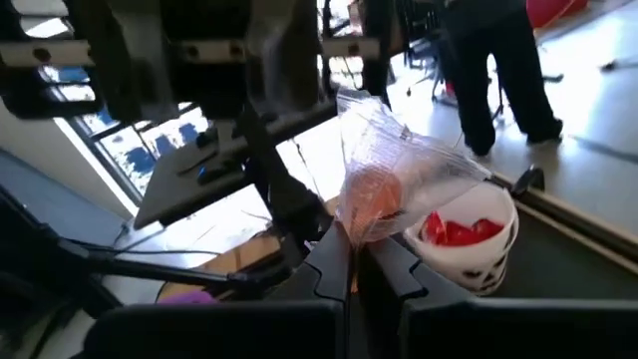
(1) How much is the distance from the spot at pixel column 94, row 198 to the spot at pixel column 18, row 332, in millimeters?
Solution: 1171 mm
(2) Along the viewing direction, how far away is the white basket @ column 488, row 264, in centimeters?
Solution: 40.3 cm
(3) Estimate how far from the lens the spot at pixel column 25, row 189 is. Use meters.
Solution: 2.461 m
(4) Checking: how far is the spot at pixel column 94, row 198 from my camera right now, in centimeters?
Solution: 304.1 cm
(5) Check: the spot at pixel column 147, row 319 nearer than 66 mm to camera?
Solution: Yes
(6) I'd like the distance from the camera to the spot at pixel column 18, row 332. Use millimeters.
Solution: 2313 mm
